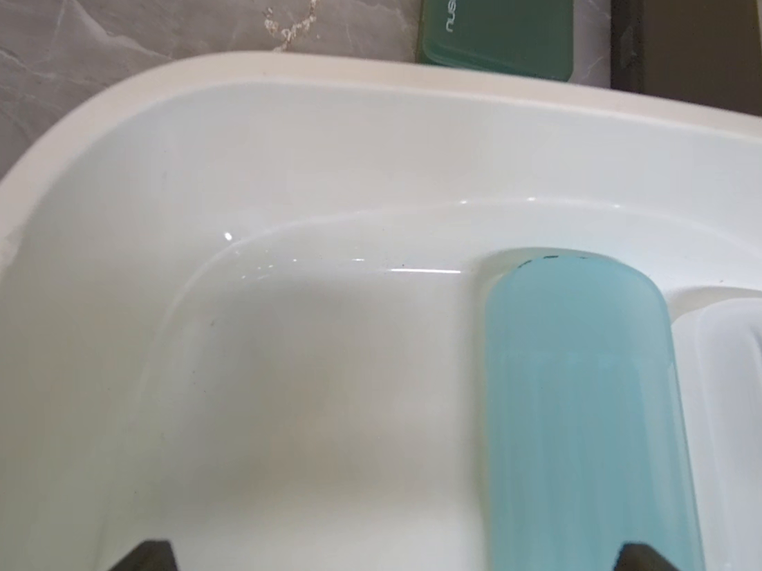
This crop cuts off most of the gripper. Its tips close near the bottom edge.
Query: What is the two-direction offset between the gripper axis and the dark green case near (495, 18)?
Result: 4.8 cm right and 10.2 cm up
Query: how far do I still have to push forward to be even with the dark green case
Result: 17.6 cm
